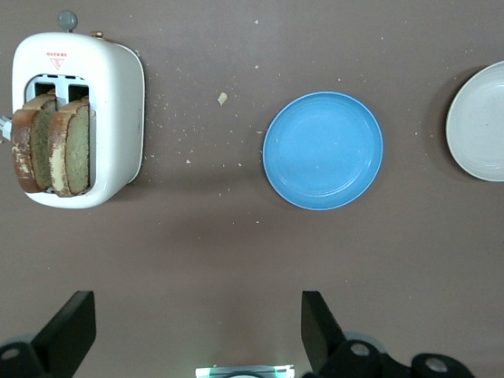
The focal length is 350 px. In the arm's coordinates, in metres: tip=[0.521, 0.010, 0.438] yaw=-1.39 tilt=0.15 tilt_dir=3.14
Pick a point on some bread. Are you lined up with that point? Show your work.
Bread: pixel (30, 127)
Spot straight below the gripper: (222, 140)
Gap right in the image ≈ -0.195 m
Gap up in the image ≈ 0.055 m
Image right, in the arm's axes = (cos(yaw), sin(yaw)) = (cos(-1.39), sin(-1.39)) = (0.180, -0.984)
Image up, in the arm's axes = (-sin(yaw), cos(yaw)) = (0.984, 0.180)
Move = gap right × image right + gap up × image up = -0.195 × (0.180, -0.984) + 0.055 × (0.984, 0.180) = (0.019, 0.202) m
Goal = tip + move = (0.521, 0.010) + (0.019, 0.202) = (0.540, 0.212) m
Distance to move = √(0.019² + 0.202²) = 0.203 m
Lined up (within 0.02 m)? 0.203 ≥ 0.02, so no
